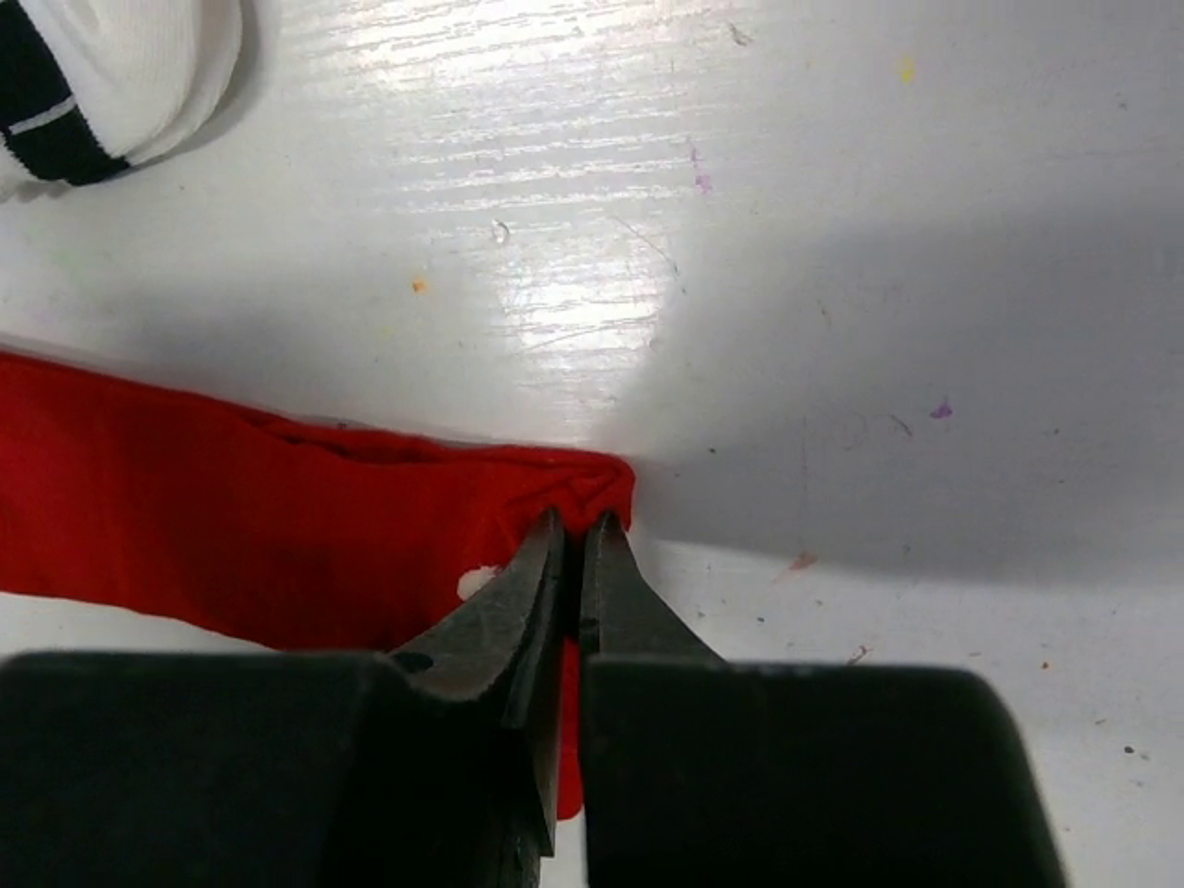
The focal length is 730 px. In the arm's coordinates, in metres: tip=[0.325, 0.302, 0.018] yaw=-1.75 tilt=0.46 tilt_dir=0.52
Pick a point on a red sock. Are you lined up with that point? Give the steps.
Red sock: at (241, 522)
Going straight down, the gripper lands at: (592, 510)
Offset right in the image ~ -0.091 m
Offset up in the image ~ -0.019 m
Image right, in the arm's axes = (cos(yaw), sin(yaw)) = (cos(-1.75), sin(-1.75)) = (-0.178, -0.984)
Image up, in the arm's axes = (-sin(yaw), cos(yaw)) = (0.984, -0.178)
Move = offset right * image right + offset up * image up = -0.091 * (-0.178, -0.984) + (-0.019) * (0.984, -0.178) = (-0.002, 0.093) m
New position = tip + move = (0.325, 0.302) + (-0.002, 0.093) = (0.323, 0.395) m
Distance to move = sqrt((-0.002)**2 + 0.093**2) = 0.093 m
Lined up (within 0.02 m)? 0.093 >= 0.02, so no
